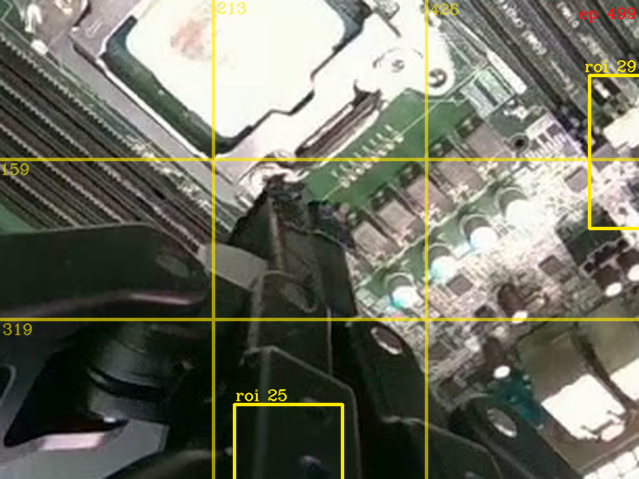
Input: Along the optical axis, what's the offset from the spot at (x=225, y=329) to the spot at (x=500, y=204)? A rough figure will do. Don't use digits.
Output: thirteen centimetres
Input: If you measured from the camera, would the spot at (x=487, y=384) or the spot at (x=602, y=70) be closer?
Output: the spot at (x=602, y=70)
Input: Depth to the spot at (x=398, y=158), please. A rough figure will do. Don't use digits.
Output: twenty-three centimetres
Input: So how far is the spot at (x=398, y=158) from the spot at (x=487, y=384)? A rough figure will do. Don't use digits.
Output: nine centimetres
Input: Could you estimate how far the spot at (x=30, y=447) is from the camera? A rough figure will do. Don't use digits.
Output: ten centimetres
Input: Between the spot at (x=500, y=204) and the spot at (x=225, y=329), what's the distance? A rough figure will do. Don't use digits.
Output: fifteen centimetres
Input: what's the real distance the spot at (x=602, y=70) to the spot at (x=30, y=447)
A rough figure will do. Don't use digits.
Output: eighteen centimetres
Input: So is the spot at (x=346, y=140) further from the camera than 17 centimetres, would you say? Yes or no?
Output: yes
